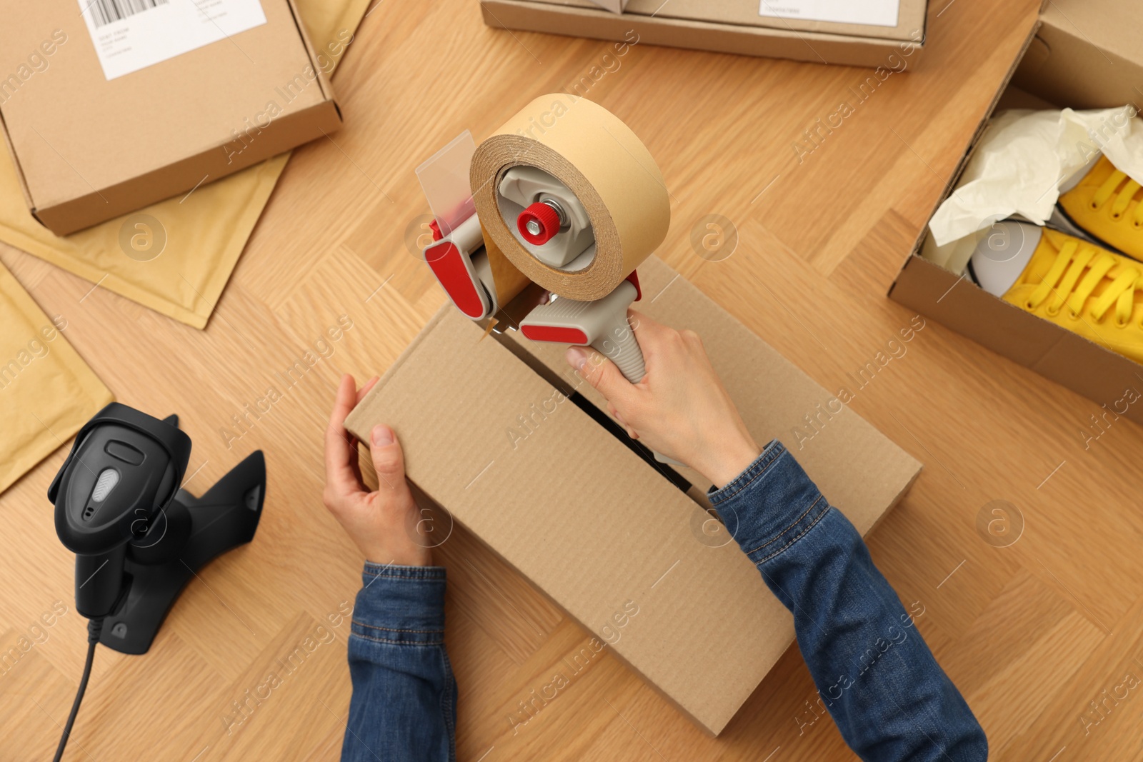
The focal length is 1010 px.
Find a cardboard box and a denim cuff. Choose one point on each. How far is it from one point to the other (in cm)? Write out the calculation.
Cardboard box: at (621, 499), depth ~ 74.7 cm
Denim cuff: at (769, 504), depth ~ 70.2 cm
Offset in the image plane ~ 10.1 cm
Depth offset = 74.7 - 70.2 = 4.5 cm
Straight-line distance = sqrt(offset in the image plane**2 + depth offset**2) = sqrt(10.1**2 + 4.5**2) = 11.1 cm
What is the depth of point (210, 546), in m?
0.873
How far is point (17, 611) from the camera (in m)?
0.879
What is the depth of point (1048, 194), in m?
0.855
